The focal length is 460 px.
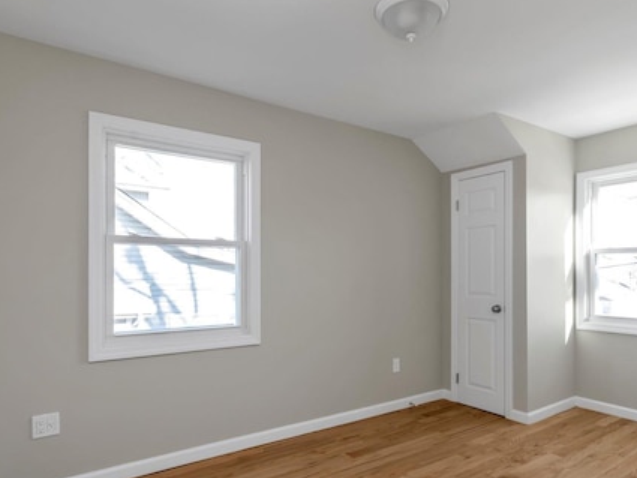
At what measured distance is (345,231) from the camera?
3.81 metres

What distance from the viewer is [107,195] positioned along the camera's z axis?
9.25 feet

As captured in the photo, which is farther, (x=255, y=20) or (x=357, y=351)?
(x=357, y=351)

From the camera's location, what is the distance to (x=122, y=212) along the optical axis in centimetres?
290

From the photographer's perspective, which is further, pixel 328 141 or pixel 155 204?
pixel 328 141

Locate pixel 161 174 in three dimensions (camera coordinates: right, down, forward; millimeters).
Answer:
(-1018, -417, 3062)

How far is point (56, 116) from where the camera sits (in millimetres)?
2665

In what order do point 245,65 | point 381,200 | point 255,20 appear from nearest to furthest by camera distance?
point 255,20 < point 245,65 < point 381,200

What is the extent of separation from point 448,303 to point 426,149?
4.87 feet

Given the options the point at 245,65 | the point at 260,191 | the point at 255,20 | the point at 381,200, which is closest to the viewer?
the point at 255,20

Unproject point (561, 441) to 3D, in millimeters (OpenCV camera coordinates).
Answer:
(1780, 1482, 3231)

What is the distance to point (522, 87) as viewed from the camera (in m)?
3.04

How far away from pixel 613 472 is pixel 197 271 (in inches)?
116

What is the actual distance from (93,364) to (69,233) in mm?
767

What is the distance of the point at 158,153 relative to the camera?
10.0ft

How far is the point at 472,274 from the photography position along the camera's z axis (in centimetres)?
412

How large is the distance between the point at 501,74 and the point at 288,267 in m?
1.97

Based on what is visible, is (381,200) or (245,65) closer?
(245,65)

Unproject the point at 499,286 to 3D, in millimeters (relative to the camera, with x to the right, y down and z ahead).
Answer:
(1573, 416, 3878)

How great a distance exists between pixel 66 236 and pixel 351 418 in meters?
2.50

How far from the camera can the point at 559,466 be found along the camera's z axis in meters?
2.82

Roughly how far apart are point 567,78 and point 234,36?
207 cm

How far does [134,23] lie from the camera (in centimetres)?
240
